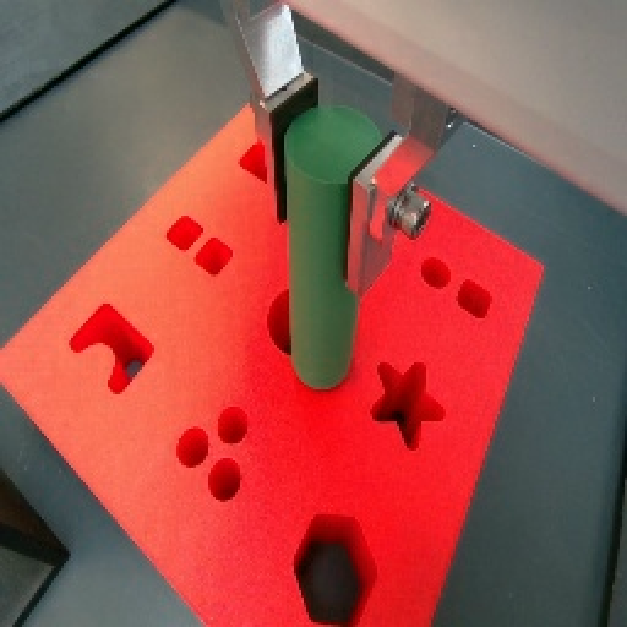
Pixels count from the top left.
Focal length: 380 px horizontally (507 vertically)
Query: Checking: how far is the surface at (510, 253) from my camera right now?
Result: About 24.3 centimeters.
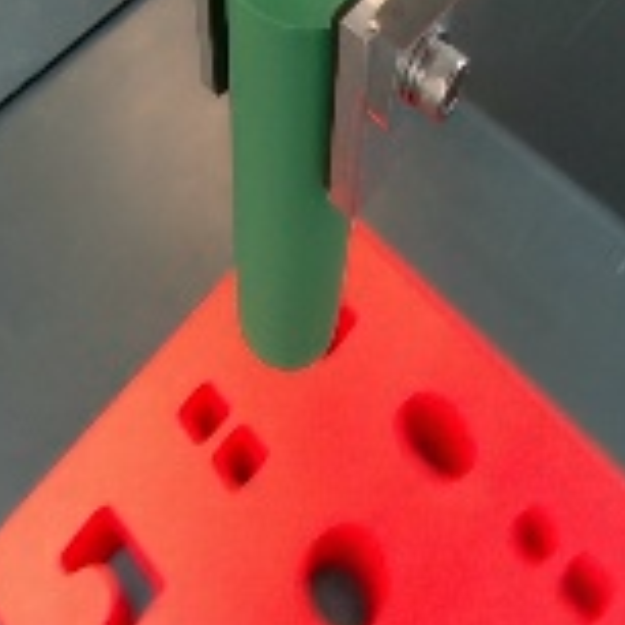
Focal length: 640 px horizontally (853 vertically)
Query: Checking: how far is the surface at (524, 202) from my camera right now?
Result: About 43.9 centimeters.
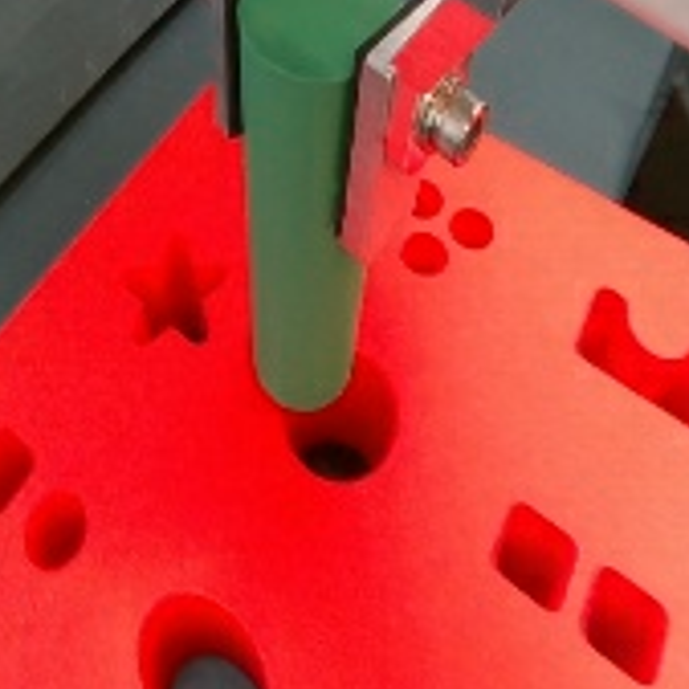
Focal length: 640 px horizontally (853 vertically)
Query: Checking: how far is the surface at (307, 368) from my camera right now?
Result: About 18.3 centimeters.
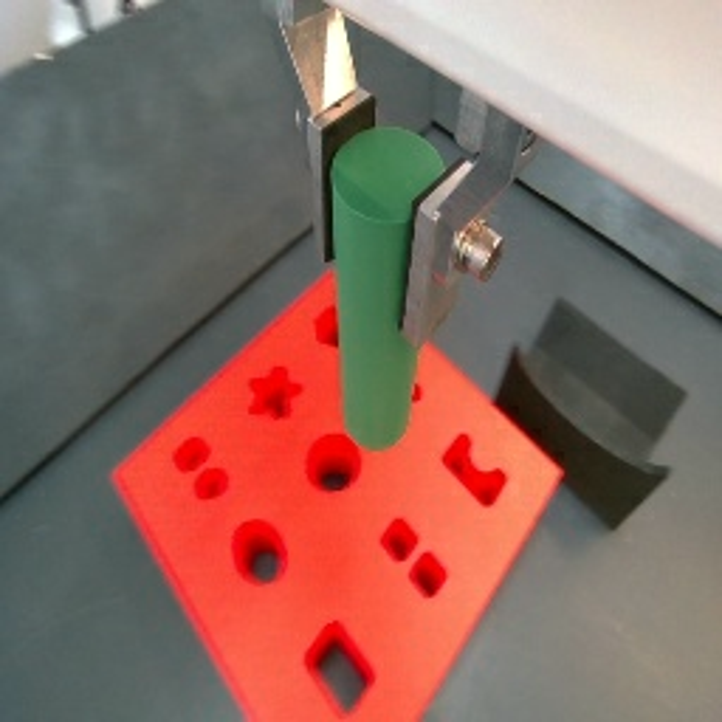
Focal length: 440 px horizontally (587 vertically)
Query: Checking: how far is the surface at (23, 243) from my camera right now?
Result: About 35.2 centimeters.
